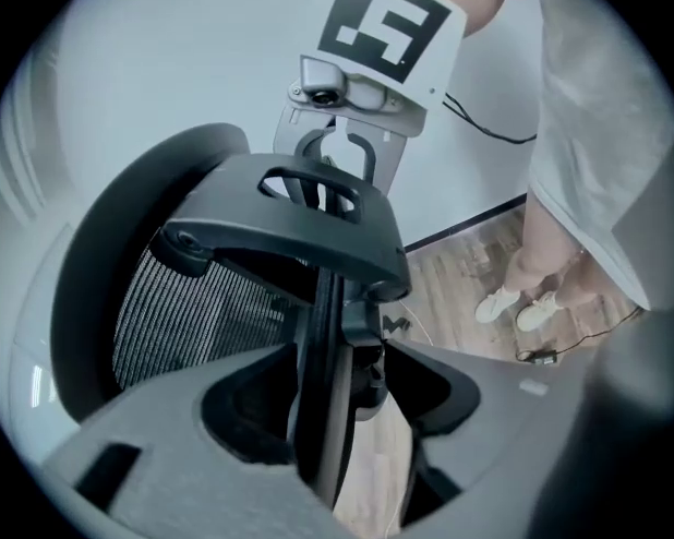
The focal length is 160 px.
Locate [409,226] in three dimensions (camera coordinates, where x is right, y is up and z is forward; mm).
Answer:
(437, 258, 928)

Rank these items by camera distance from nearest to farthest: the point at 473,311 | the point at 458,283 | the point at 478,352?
1. the point at 478,352
2. the point at 473,311
3. the point at 458,283

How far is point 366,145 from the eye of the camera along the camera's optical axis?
11.6cm

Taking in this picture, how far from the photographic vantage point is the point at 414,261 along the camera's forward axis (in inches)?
41.45

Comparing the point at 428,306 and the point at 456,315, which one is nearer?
the point at 456,315

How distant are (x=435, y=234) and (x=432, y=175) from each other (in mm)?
397

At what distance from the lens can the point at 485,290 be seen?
0.70m

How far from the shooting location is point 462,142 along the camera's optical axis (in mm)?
537

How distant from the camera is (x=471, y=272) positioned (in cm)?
78.3

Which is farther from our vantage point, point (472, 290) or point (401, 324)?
point (401, 324)

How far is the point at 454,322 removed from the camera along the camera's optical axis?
2.454ft

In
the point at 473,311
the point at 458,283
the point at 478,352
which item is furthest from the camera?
the point at 458,283

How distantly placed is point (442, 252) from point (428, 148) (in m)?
0.62

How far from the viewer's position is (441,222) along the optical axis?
0.88 meters

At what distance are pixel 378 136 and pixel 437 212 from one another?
94.1 cm

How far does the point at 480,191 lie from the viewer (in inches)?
27.49

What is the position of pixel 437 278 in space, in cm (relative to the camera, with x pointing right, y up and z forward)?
(60.7, -5.8, 90.4)

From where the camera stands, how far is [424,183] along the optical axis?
721mm

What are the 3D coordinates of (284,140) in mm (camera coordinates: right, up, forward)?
(-41, 101, 105)

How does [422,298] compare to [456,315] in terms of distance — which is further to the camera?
[422,298]

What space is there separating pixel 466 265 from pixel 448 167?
0.55 metres

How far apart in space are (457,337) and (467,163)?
88.4 cm

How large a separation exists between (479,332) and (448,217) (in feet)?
2.16
